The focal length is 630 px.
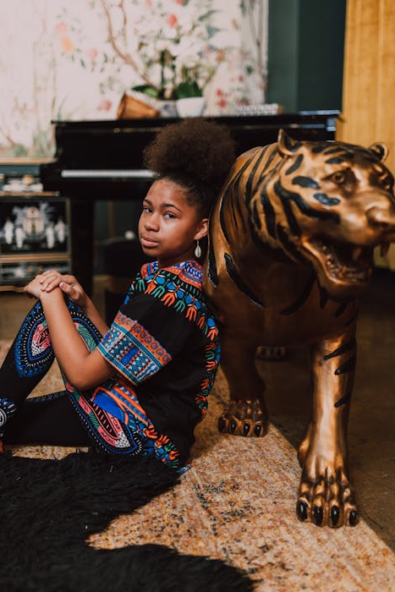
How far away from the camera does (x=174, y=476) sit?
1345mm

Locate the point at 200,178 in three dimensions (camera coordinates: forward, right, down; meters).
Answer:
(1.31, 0.01, -0.24)

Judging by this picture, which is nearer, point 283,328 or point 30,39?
point 283,328

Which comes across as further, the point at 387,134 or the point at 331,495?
the point at 387,134

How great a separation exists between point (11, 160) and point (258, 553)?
3.88m

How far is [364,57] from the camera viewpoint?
158 inches

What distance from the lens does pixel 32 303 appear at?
3993 mm

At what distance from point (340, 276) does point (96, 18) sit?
397 centimetres

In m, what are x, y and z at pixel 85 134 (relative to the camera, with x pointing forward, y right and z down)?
(3.24, -0.58, -0.83)

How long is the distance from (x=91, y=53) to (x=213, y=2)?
955 millimetres

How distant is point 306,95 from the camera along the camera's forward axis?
4.19 metres

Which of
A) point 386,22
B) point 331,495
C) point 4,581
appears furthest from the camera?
point 386,22

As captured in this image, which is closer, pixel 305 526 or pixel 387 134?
pixel 305 526

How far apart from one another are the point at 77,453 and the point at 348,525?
603mm

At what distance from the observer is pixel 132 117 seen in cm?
345

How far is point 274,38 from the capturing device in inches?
175

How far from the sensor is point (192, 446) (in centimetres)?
150

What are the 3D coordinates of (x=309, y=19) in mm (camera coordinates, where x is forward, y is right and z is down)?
(4114, 736, -1813)

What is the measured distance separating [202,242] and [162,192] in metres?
0.15

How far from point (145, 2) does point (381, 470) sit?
388 cm

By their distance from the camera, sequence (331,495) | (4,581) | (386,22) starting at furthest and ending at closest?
(386,22) → (331,495) → (4,581)

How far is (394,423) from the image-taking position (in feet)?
5.89

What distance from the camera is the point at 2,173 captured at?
441 centimetres
